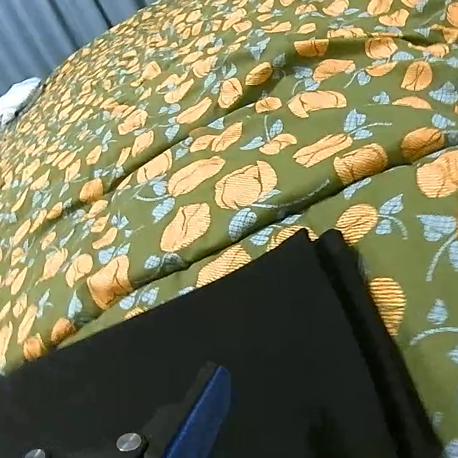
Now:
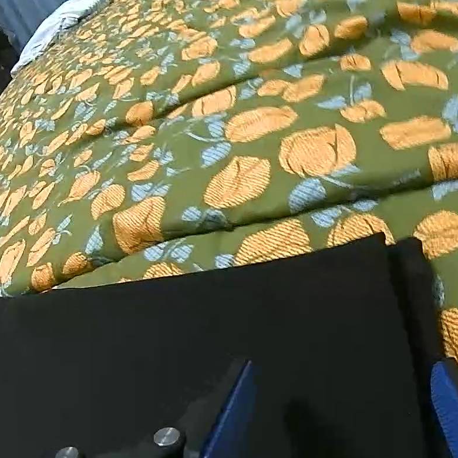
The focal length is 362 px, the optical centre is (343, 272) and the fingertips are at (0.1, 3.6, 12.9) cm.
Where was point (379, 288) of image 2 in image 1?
[313, 274]
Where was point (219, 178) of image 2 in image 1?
[169, 227]
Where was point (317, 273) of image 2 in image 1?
[259, 276]
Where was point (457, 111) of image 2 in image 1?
[355, 122]
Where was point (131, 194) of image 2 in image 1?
[98, 259]
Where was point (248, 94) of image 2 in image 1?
[182, 153]
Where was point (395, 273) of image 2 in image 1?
[324, 261]
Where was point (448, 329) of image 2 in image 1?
[376, 295]
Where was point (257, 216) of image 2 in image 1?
[206, 251]
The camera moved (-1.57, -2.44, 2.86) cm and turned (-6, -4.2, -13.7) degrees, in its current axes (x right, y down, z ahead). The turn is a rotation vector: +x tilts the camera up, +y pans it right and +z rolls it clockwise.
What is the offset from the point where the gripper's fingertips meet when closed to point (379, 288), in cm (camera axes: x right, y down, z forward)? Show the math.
Same point in image 1: (313, 274)
Lens distortion: small
Without the rotation = (313, 274) rotated by (6, 4.2, 13.7) degrees = (344, 232)
Shift in y = 232 - 288 = -56 px
Pixels from centre = 232 - 272 = -40 px
Depth = (focal length · move down - pixels from centre · move ahead) / shift = (362 · (-2.44) - (-40) · 2.86) / (-56) = (-883.28 - (-114.4)) / (-56) = -768.88 / (-56) = 13.7 cm
Right of the camera = (x - centre x) · depth / focal length = (379 - 343) · 13.7 / 362 = 1.4 cm
Down from the camera = (y - centre y) · depth / focal length = (288 - 272) · 13.7 / 362 = 0.6 cm
From the fingertips = (right, down, depth) - fingertips = (1.4, 0.6, 13.7) - (0.1, 3.6, 12.9) = (1.3, -3.0, 0.8) cm
Between the fingers? no
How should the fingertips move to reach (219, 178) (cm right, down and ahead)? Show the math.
Same point in image 1: (169, 227)
Lens distortion: noticeable, but triangulation still works here
Without the rotation = (169, 227) rotated by (6, 4.2, 13.7) degrees = (216, 153)
Shift in y = 153 - 178 = -25 px
Pixels from centre = 153 - 272 = -119 px
Depth = (focal length · move down - pixels from centre · move ahead) / shift = (362 · (-2.44) - (-119) · 2.86) / (-25) = (-883.28 - (-340.34)) / (-25) = -542.94 / (-25) = 21.7 cm
Right of the camera ≈ -8.0 cm
Down from the camera ≈ -6.0 cm
From the fingertips = (right, down, depth) - fingertips = (-8.0, -6.0, 21.7) - (0.1, 3.6, 12.9) = (-8.1, -9.6, 8.8) cm
Between the fingers? no
